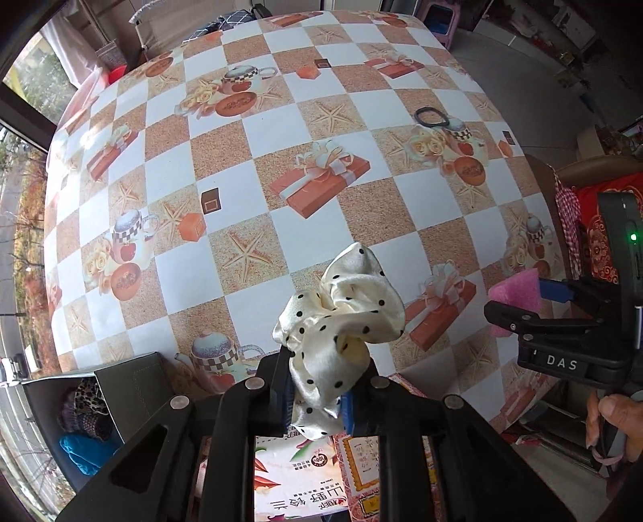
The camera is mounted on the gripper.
From the lens, the surface at <213, 171> is about 23.2 cm away.
Looking through the camera, the surface at <108, 337> is about 21.1 cm away.
The depth of the surface at <471, 451> is 4.4 cm.
The segment joining the surface at <108, 337> and the surface at <471, 451> has a length of 33.6 cm.
The distance from the camera to the surface at <140, 209> comes out to 22.5 cm.
Seen from the camera, the surface at <406, 225> lies at a depth of 23.4 cm.
